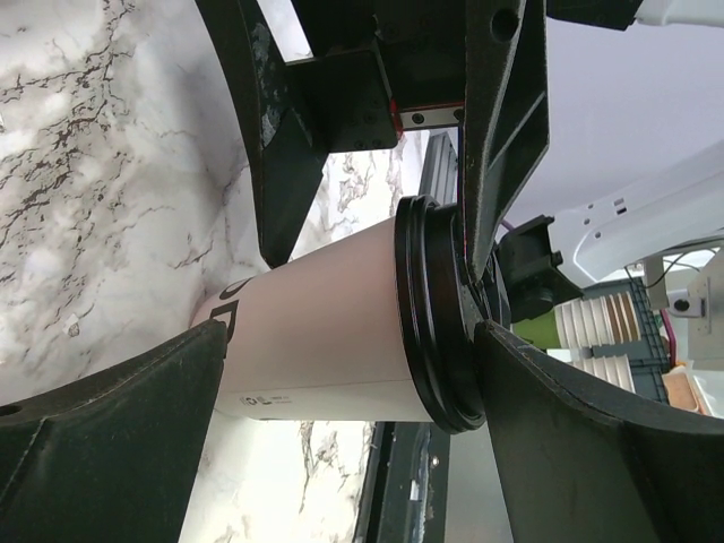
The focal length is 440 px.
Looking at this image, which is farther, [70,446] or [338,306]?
[338,306]

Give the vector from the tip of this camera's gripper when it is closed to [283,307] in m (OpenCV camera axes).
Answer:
(-0.024, -0.008, 0.014)

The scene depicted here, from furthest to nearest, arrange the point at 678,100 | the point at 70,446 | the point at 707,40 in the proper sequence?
the point at 678,100
the point at 707,40
the point at 70,446

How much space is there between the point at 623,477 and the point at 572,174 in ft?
2.363

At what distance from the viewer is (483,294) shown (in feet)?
0.555

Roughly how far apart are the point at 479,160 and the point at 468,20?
4.3 centimetres

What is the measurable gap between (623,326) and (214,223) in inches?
29.65

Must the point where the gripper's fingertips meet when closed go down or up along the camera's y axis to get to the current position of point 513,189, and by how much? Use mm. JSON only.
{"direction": "up", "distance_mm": 53}

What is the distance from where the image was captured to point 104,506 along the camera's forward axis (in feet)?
0.269

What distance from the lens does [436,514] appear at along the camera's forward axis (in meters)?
0.393

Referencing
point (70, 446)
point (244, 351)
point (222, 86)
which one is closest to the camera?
point (70, 446)

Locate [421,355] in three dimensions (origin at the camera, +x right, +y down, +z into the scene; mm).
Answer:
(17, 23, 131)

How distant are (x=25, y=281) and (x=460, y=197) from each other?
0.473ft

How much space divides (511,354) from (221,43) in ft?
0.522

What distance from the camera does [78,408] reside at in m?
0.077

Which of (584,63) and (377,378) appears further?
(584,63)

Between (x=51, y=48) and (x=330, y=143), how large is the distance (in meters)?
0.119

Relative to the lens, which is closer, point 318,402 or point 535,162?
point 318,402

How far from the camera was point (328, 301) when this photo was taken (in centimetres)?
15.2

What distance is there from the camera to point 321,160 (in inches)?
8.72

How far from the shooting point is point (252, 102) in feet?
0.577

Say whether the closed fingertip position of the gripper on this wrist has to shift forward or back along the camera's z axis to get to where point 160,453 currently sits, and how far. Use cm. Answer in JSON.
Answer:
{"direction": "back", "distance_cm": 4.5}

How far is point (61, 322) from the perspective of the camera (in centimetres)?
14.7

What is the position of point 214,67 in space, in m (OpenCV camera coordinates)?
(-0.082, -0.114, 0.240)

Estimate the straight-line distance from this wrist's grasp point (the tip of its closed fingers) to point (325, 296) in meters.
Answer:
0.015

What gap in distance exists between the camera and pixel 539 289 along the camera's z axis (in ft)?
1.403

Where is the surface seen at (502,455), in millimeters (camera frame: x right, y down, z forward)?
(37, 48, 118)
